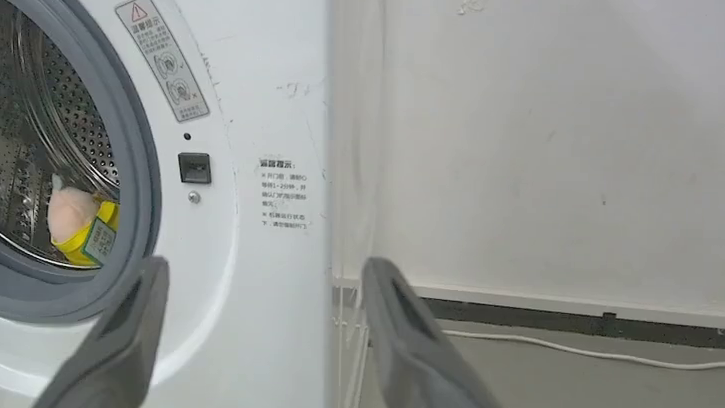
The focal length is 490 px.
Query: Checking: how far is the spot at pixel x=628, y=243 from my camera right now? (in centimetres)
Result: About 85.8 centimetres from the camera.
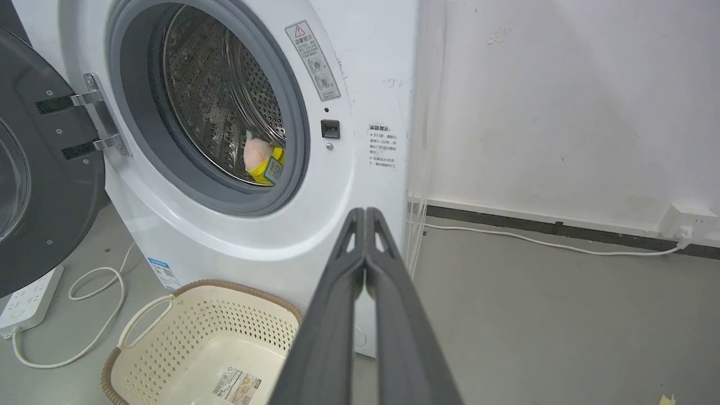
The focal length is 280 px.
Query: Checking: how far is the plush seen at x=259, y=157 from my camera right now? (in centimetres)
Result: About 52.7 centimetres from the camera.
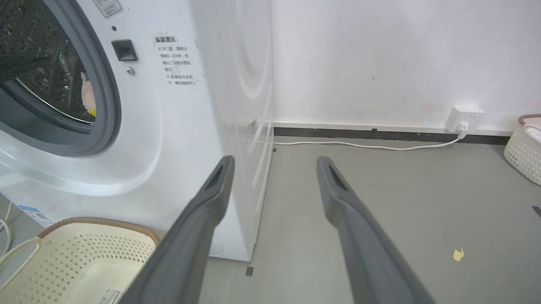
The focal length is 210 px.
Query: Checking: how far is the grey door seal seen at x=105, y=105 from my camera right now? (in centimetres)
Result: About 26.6 centimetres from the camera.
